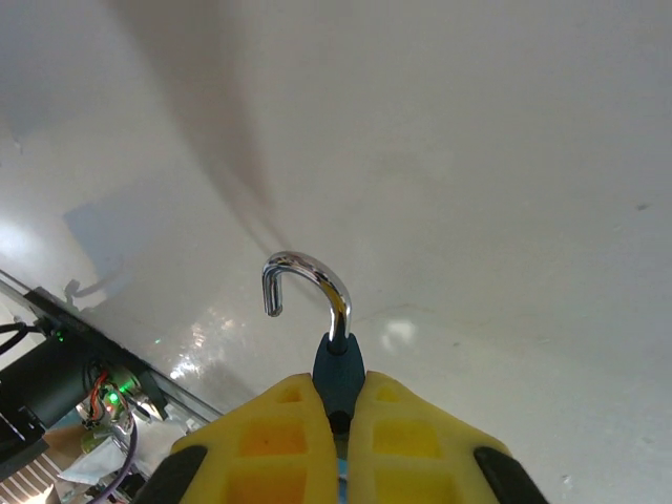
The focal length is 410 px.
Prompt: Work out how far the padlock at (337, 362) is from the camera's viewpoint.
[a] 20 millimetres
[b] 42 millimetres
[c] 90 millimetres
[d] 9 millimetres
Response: [c] 90 millimetres

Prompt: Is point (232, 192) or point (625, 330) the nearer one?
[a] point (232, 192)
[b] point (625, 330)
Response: [b] point (625, 330)

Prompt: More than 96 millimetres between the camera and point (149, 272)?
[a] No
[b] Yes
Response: [b] Yes

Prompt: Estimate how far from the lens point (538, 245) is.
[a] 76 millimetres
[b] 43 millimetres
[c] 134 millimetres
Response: [a] 76 millimetres

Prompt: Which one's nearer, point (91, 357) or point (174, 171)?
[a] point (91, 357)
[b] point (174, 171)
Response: [b] point (174, 171)

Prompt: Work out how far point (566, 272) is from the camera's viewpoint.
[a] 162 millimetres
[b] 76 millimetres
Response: [b] 76 millimetres

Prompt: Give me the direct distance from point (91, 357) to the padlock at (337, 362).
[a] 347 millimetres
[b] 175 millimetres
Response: [a] 347 millimetres

